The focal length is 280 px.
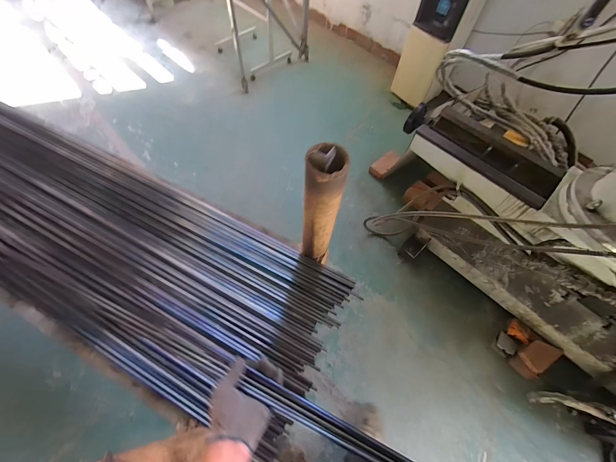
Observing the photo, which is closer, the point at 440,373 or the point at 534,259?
the point at 534,259

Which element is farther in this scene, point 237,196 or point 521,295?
point 237,196

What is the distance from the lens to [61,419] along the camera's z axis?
1178 mm

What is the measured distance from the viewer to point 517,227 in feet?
3.966

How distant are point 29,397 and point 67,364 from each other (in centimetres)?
18.9

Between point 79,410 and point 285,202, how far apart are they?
1464 millimetres

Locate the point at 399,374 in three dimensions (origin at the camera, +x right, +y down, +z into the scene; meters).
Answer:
(0.439, 0.691, 1.328)

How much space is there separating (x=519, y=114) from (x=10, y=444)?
2868 millimetres

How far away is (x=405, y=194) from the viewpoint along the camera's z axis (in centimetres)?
175.2

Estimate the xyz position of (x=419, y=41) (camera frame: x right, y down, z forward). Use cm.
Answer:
(81.0, -137.2, 199.9)

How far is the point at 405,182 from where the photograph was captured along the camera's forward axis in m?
1.766

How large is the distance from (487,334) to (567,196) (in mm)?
733

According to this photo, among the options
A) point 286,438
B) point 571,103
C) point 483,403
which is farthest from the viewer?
point 571,103

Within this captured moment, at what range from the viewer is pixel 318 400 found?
4.054 ft

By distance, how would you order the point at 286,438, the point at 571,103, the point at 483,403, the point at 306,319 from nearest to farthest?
the point at 306,319, the point at 286,438, the point at 483,403, the point at 571,103

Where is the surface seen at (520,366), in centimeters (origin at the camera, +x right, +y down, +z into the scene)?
(97.7, 62.5, 127.1)

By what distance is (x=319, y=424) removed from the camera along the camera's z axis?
0.511 m

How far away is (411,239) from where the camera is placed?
154.0 cm

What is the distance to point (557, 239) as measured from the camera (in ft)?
3.558

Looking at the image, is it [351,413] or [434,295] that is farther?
[434,295]

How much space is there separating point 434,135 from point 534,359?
3.646 ft

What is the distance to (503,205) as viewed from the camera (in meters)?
1.189

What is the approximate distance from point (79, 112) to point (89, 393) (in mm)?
1898
